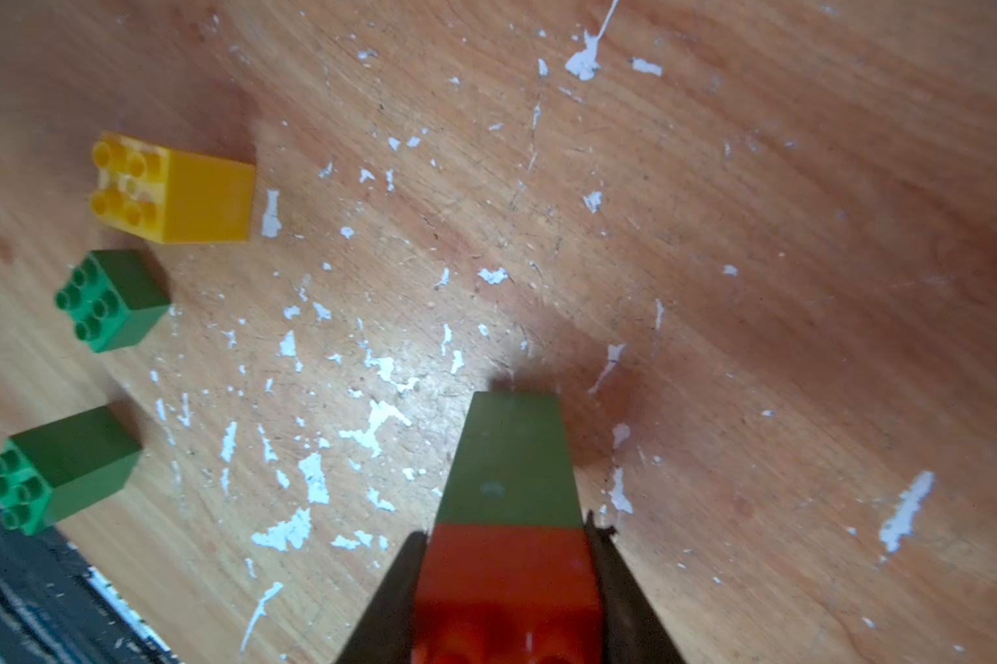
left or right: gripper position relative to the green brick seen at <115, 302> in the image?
right
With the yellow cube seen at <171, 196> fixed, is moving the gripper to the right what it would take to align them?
No
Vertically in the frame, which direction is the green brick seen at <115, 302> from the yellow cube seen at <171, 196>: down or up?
down
